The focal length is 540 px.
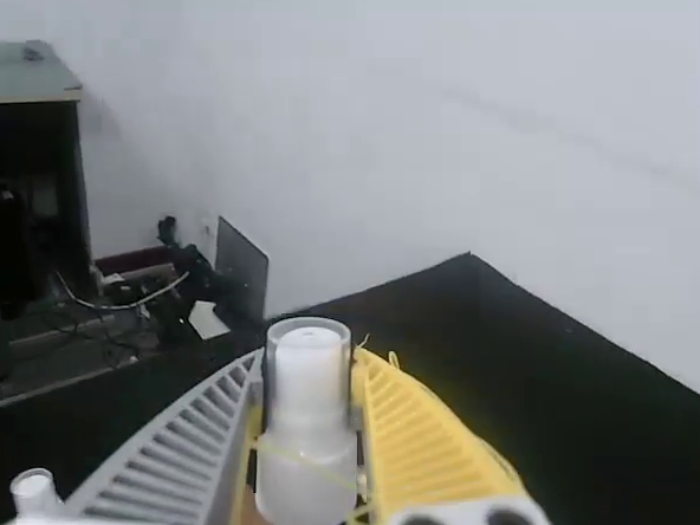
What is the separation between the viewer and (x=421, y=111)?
0.91m

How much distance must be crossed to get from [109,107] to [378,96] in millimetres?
1215

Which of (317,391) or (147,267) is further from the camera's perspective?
(147,267)

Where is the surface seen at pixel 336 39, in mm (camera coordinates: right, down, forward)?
(-27, -435, 1050)

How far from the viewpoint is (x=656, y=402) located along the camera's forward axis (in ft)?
2.11

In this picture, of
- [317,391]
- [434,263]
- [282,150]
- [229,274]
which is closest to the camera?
[317,391]

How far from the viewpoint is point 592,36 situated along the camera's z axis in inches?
26.29

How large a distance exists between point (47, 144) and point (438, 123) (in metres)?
1.47

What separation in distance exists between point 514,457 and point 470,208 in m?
0.42

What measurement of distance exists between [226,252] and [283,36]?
0.71 metres

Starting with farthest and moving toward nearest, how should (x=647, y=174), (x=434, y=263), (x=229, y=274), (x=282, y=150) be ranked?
1. (x=229, y=274)
2. (x=282, y=150)
3. (x=434, y=263)
4. (x=647, y=174)

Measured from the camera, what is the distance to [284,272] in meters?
1.40

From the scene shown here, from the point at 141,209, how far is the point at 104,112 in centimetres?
35.9

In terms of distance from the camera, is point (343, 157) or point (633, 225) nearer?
point (633, 225)

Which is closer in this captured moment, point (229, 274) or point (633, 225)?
point (633, 225)

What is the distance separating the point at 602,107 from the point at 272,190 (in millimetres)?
859

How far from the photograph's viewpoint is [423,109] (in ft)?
2.96

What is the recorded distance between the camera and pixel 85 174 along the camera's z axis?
186.9 cm

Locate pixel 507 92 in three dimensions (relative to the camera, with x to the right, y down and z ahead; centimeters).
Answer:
(22.5, -24.2, 77.5)

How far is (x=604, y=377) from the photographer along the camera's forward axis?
676 mm

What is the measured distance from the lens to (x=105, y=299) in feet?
6.22

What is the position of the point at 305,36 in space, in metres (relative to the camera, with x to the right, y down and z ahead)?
(-0.093, -0.476, 1.128)

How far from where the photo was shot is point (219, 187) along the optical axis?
1618mm
